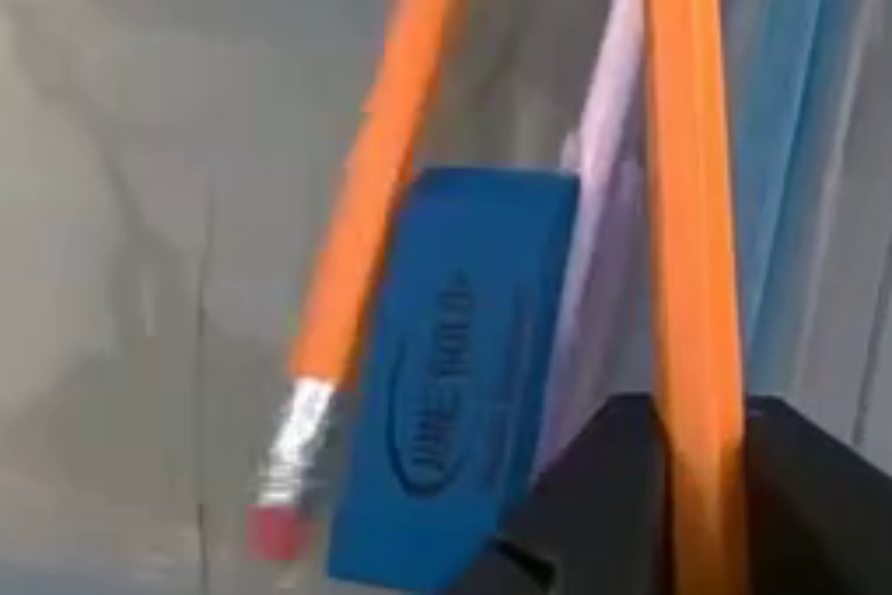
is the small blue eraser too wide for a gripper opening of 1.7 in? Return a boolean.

false

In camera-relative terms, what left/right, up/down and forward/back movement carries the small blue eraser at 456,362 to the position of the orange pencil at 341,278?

0.6 in to the left, then 0.4 in up, then 0.2 in forward

